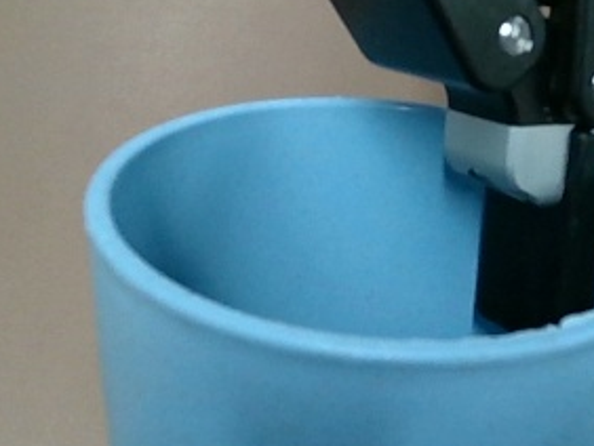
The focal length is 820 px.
i need the depth for the spot at pixel (165, 175)
around 0.135 m
Depth estimate for the spot at pixel (100, 80), please.
around 0.571 m
What distance separates the spot at pixel (220, 438) from the spot at pixel (100, 80)?
around 0.501 m
Could you estimate how far the spot at pixel (144, 217) is from the camera?
around 0.130 m
Does the spot at pixel (571, 257) appear deeper in the image than the spot at pixel (255, 402)?
yes
Range to the spot at pixel (83, 11)?
around 0.592 m
Distance of the spot at pixel (220, 438) from the lens?
around 0.101 m
